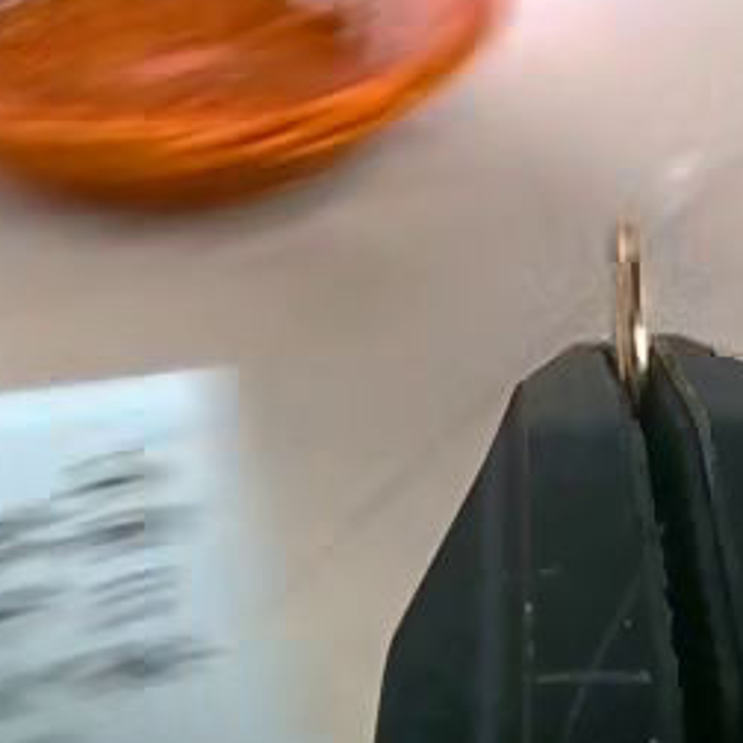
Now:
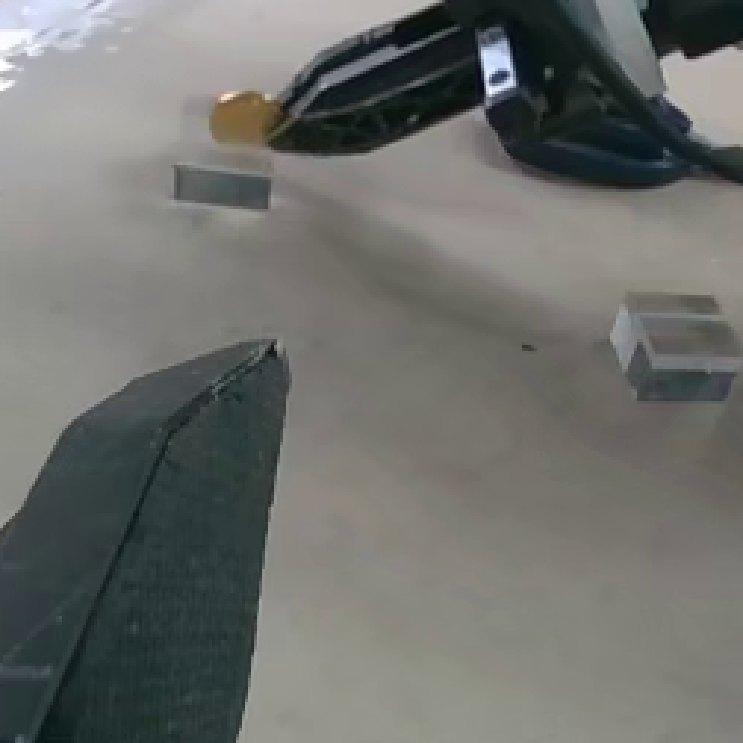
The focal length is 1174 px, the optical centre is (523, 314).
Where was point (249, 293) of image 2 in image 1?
out of view
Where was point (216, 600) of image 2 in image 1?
on the gripper
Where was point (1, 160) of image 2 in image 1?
hidden
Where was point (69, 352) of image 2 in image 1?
hidden
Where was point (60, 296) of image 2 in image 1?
hidden
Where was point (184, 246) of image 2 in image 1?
out of view
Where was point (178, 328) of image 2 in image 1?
out of view
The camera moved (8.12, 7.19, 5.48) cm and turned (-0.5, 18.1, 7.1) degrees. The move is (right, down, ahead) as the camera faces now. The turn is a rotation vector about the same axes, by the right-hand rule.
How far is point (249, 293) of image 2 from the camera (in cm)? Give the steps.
Match in image 1: out of view, so can't triangulate
Depth: about 32.3 cm
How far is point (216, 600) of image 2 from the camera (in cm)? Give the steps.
Match in image 1: it moves with the camera, so can't triangulate
Depth: about 8.0 cm
